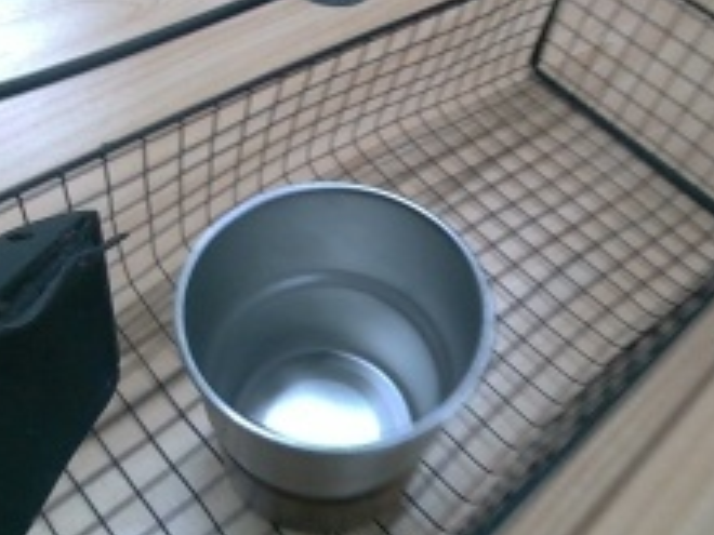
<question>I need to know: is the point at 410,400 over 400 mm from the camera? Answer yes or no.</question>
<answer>No</answer>
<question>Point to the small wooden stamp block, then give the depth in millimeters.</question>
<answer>No small wooden stamp block in this image</answer>
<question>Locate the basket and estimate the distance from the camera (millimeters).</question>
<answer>699,160, 351 mm</answer>
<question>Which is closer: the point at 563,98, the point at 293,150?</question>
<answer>The point at 293,150</answer>
